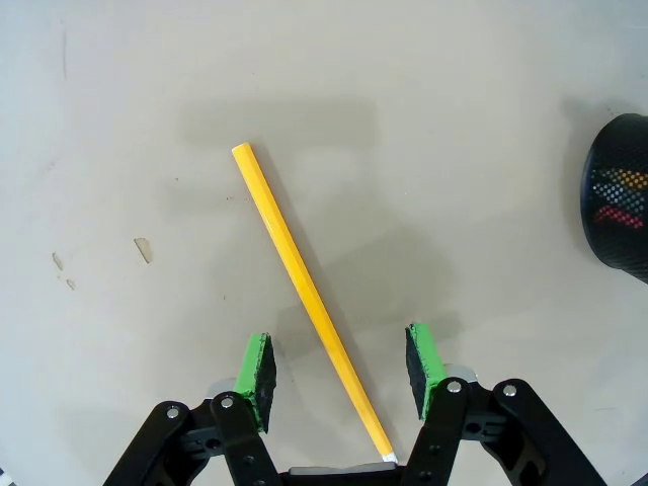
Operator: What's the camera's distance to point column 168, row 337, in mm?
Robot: 167 mm
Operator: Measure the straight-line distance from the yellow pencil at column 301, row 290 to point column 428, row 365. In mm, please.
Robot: 61 mm
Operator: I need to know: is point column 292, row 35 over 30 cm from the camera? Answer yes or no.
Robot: No
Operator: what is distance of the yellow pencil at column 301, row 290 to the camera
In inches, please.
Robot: 6.0 in
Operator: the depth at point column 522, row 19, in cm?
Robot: 12.0 cm
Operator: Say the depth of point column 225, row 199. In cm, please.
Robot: 14.7 cm
